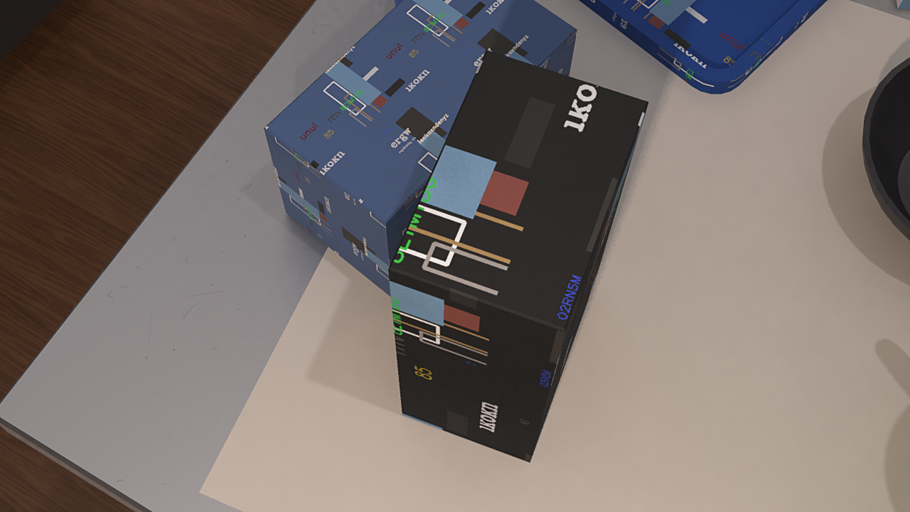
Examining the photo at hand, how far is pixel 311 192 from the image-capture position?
0.51m

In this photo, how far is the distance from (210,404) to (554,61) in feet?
0.71

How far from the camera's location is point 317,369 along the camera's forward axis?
52.5cm

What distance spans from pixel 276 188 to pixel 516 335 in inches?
8.66

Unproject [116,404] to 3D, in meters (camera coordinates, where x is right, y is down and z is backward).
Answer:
(-0.152, 0.066, -0.517)

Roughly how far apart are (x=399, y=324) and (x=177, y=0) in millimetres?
1339

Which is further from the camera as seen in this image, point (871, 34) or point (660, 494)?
point (871, 34)

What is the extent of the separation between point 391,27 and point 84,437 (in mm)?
227

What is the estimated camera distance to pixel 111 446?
509mm

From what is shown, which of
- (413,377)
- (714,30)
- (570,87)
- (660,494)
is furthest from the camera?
(714,30)

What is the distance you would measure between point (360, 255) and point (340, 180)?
57mm

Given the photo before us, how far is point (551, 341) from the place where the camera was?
0.38 m

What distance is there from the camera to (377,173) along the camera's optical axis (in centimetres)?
47.9

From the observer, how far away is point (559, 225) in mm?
380

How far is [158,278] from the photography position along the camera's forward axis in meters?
0.54

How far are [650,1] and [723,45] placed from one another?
0.05 metres

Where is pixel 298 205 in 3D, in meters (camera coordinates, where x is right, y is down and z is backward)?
(-0.073, -0.023, -0.536)

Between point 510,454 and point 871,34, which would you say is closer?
point 510,454

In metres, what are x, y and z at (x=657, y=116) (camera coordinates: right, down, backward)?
(0.103, -0.071, -0.585)

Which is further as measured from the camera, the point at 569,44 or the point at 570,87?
the point at 569,44

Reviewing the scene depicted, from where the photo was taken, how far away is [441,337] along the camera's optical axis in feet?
1.35

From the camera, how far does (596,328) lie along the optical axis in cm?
53.6

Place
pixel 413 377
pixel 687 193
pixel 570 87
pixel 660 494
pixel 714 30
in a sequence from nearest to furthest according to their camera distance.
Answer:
pixel 570 87, pixel 413 377, pixel 660 494, pixel 687 193, pixel 714 30
